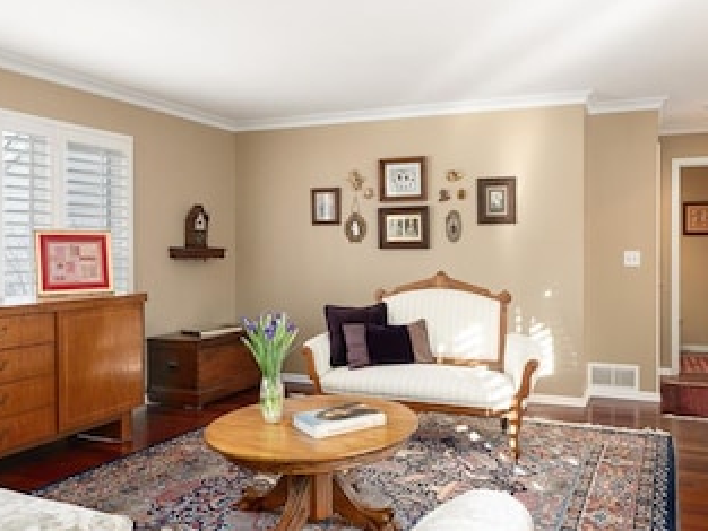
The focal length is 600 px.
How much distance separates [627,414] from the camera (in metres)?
4.39

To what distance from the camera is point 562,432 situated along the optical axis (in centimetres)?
395

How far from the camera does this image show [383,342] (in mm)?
4108

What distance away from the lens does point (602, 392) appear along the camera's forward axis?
500cm

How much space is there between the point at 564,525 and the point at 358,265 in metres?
3.18

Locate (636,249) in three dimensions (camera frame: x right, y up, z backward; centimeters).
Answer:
(243, 14, -489)

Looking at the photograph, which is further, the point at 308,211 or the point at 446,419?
the point at 308,211

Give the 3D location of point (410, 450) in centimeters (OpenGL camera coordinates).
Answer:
(37, -114, -370)

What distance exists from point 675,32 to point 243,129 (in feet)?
13.1

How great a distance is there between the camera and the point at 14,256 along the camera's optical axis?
4.17m

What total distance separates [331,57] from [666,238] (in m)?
4.14

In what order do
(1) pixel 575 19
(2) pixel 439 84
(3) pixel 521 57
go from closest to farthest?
(1) pixel 575 19 → (3) pixel 521 57 → (2) pixel 439 84

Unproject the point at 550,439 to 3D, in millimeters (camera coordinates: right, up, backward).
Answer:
(1298, -1129, -3814)

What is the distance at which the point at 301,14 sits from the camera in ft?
10.6

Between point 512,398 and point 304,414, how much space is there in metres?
1.44

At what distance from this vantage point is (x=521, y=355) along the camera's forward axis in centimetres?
373

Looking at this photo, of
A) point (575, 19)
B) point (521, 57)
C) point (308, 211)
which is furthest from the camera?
point (308, 211)

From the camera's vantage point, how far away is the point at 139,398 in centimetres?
427

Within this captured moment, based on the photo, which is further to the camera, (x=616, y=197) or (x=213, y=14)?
(x=616, y=197)

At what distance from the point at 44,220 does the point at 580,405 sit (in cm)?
412

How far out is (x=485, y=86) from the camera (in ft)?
14.7

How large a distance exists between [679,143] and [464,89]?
2833 mm

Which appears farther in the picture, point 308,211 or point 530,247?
point 308,211
